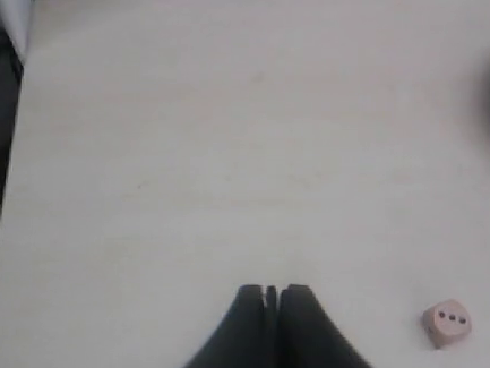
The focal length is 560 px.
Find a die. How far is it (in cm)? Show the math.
Pixel: (447, 319)
Endpoints: (427, 333), (467, 312)
Apparent span = sqrt((467 - 427)^2 + (333 - 312)^2) = 45 px
Actual span: about 3.7 cm
Depth = focal length * actual span / apparent span = 560 * 3.7 / 45 = 46.0 cm
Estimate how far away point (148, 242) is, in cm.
51.7
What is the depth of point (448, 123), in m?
0.557
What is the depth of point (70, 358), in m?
0.475
